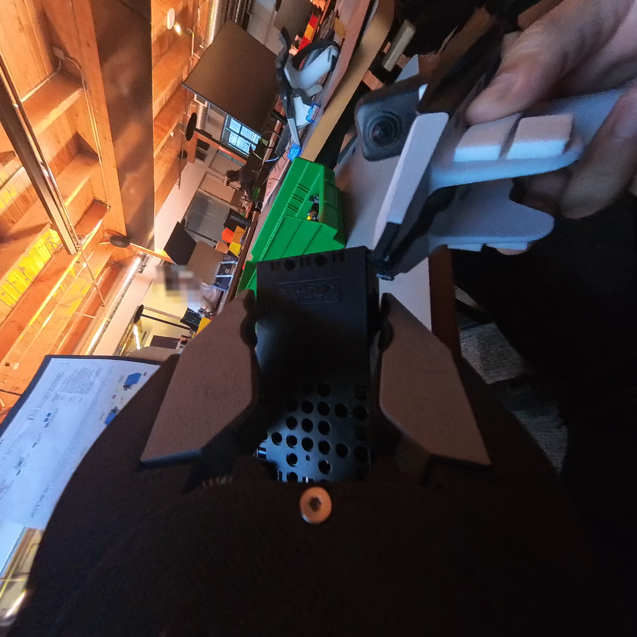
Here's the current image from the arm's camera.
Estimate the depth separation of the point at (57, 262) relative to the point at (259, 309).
4684mm

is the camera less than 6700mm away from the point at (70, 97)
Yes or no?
yes

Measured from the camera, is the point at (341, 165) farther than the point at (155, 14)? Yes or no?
no

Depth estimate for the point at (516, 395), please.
558mm

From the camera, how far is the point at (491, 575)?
42mm

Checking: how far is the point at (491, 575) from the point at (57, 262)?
6792mm

